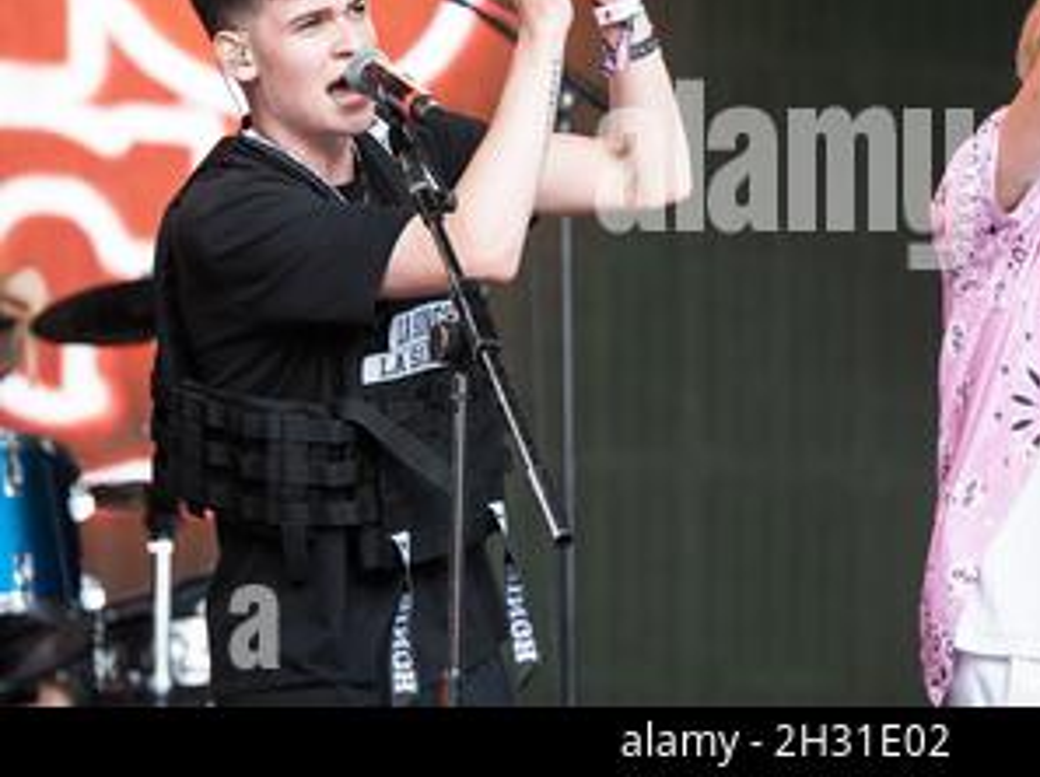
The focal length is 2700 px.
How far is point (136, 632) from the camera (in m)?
5.88
